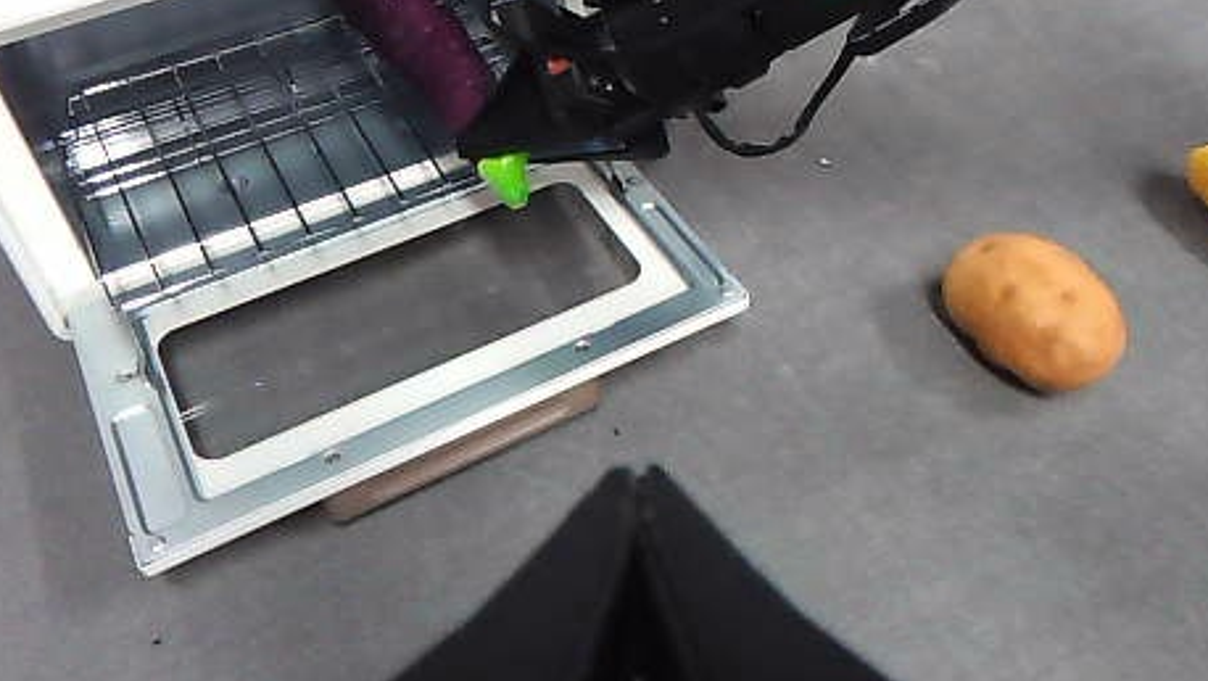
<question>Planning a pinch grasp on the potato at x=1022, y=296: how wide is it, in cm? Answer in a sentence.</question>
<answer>For the potato at x=1022, y=296, the width is 6.3 centimetres.</answer>
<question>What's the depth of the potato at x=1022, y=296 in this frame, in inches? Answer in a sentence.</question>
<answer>The estimated depth of the potato at x=1022, y=296 from the camera is 22.0 inches.</answer>
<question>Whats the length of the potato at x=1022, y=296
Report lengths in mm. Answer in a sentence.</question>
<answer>The estimated length of the potato at x=1022, y=296 is 88 millimetres.</answer>
